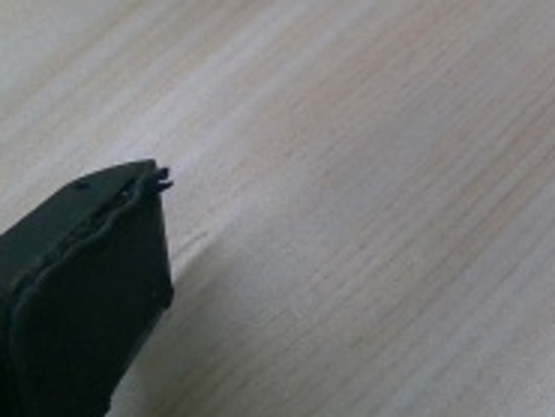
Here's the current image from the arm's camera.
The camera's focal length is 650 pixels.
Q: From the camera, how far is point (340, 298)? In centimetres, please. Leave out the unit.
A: 10.1
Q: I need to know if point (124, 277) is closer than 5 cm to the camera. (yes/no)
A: no
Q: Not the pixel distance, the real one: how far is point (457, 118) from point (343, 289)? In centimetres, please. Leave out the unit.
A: 3.6
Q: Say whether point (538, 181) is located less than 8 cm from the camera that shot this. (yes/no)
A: no
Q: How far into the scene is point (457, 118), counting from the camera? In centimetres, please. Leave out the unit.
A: 11.0
